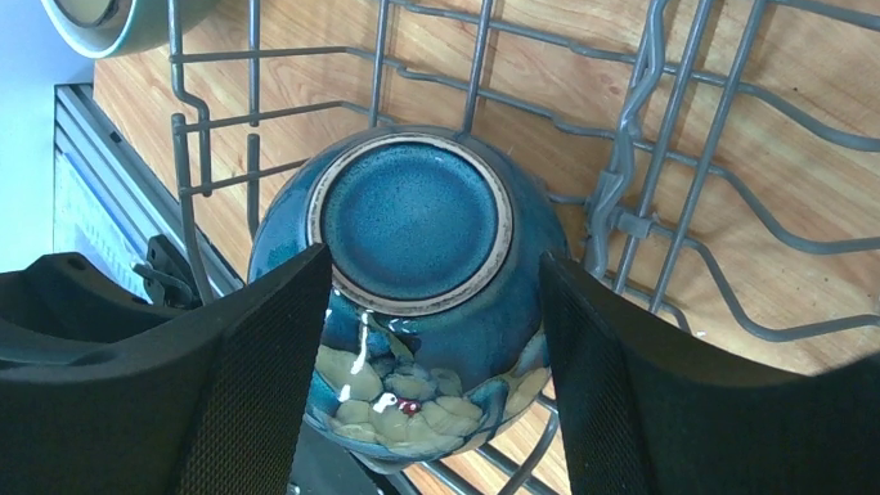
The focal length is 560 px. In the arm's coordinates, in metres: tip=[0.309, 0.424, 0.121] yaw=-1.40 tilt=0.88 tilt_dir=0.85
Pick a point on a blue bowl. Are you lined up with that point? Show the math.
Blue bowl: pixel (431, 219)
Spot straight below the gripper: (477, 237)
Gap right in the image ≈ -0.015 m
Gap up in the image ≈ 0.004 m
Image right, in the arm's axes = (cos(yaw), sin(yaw)) = (cos(-1.40), sin(-1.40)) = (0.170, -0.985)
Image up, in the arm's axes = (-sin(yaw), cos(yaw)) = (0.985, 0.170)
Move = gap right × image right + gap up × image up = -0.015 × (0.170, -0.985) + 0.004 × (0.985, 0.170) = (0.001, 0.015) m
New position = tip + move = (0.309, 0.424) + (0.001, 0.015) = (0.310, 0.439) m
Length of the move = √(0.001² + 0.015²) = 0.015 m
Lined up (within 0.02 m)? 0.015 < 0.02, so yes
